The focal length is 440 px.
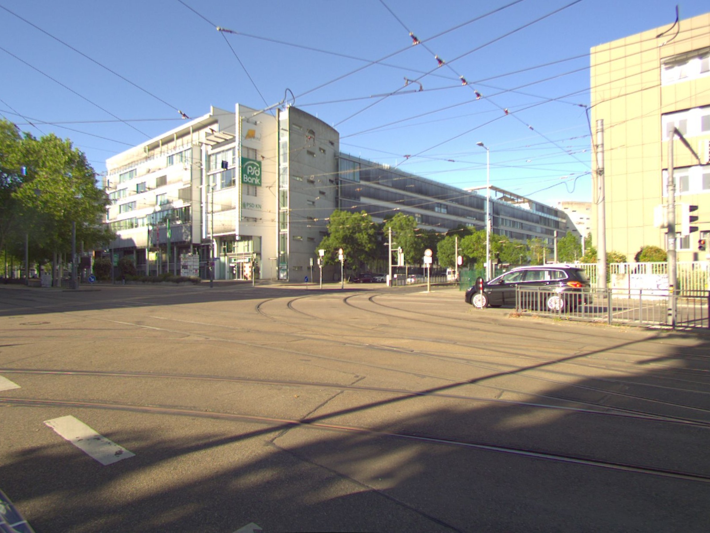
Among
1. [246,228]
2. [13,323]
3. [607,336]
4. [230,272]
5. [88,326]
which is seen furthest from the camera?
[230,272]

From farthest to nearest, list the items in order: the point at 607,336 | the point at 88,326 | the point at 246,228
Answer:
1. the point at 246,228
2. the point at 88,326
3. the point at 607,336

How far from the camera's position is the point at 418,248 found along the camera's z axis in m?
60.8

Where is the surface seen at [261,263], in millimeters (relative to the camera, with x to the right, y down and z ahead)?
(-14044, -406, 65657)

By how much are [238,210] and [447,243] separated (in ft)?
107

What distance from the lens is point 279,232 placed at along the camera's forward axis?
64.8m

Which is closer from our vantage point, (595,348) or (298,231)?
(595,348)

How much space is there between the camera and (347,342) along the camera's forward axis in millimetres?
10315

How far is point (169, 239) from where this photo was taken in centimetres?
6351

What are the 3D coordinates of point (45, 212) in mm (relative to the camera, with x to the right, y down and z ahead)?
(-33254, -5622, 45912)

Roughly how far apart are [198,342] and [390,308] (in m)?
11.0

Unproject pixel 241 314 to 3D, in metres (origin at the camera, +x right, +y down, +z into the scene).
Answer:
(-4.63, 1.90, 17.83)

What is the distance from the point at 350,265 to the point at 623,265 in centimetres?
4656

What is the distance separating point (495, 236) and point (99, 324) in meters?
31.2

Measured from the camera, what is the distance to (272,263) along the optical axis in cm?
6729

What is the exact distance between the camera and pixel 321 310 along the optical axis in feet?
62.1

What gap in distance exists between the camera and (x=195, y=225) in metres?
73.1

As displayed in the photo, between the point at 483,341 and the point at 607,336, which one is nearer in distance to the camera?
the point at 483,341

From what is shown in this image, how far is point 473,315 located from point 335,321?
4.86m

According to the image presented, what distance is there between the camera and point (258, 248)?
214 feet

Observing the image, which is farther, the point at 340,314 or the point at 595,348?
the point at 340,314

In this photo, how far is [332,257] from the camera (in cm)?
7347

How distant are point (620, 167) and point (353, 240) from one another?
3388 cm
